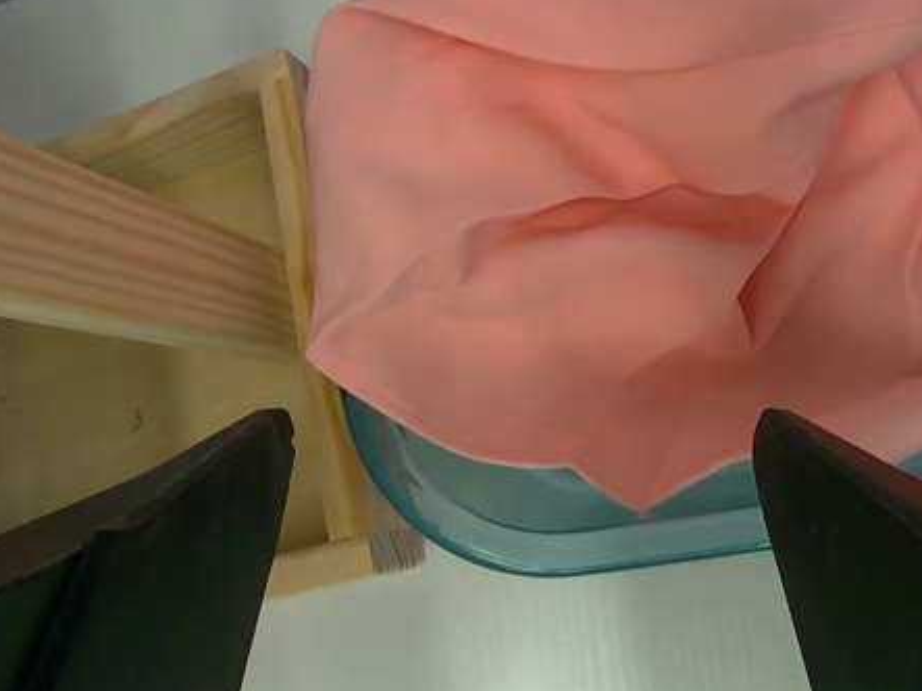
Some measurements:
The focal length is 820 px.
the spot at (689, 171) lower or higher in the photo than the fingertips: Higher.
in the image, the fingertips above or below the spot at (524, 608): Above.
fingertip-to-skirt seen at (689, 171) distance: 17.1 centimeters.
